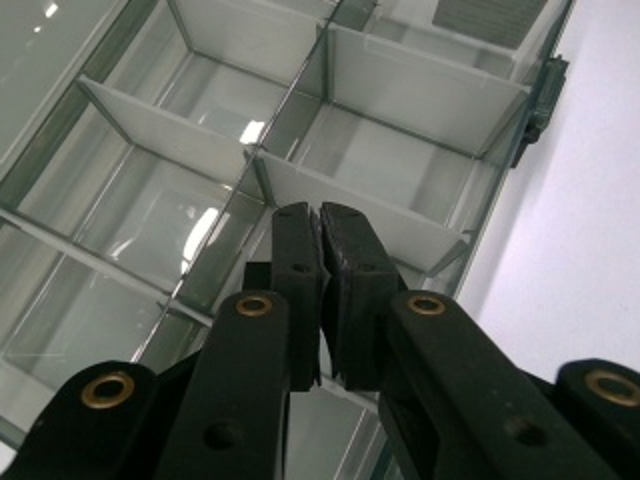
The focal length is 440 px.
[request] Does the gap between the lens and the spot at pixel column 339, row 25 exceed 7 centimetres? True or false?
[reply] true
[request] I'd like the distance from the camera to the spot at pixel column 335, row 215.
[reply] 10.1 centimetres
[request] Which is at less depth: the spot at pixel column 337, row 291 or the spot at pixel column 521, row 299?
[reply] the spot at pixel column 337, row 291
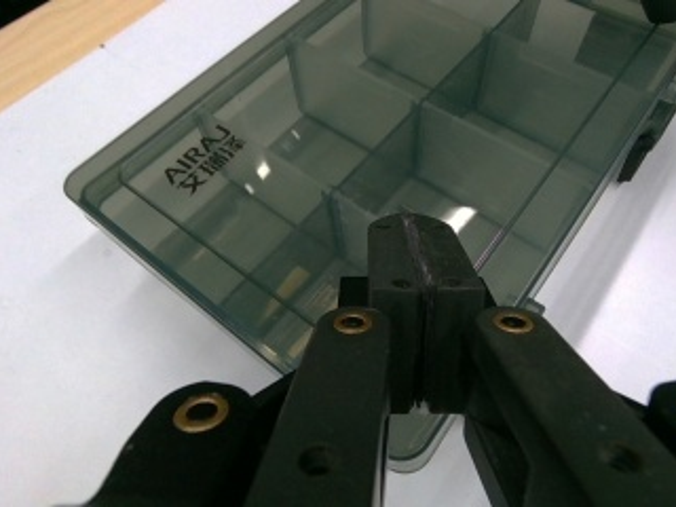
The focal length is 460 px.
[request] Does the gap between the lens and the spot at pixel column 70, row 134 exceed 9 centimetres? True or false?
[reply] true
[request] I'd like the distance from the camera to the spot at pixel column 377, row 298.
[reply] 8.2 centimetres
